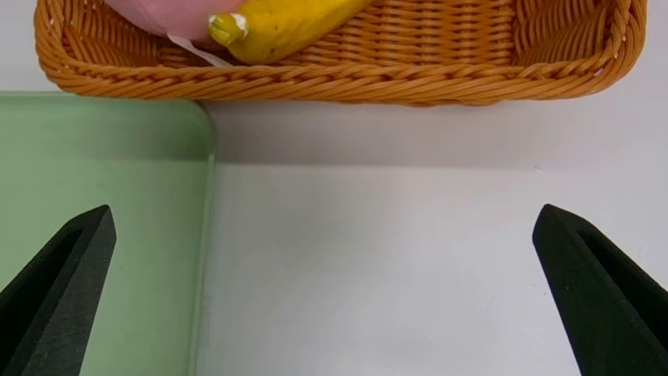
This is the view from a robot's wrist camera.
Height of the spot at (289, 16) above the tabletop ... 6.2 centimeters
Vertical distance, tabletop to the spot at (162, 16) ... 8.5 centimeters
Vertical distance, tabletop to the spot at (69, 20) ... 7.9 centimeters
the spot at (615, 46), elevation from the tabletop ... 9.4 centimeters
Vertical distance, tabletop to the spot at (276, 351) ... 0.0 centimeters
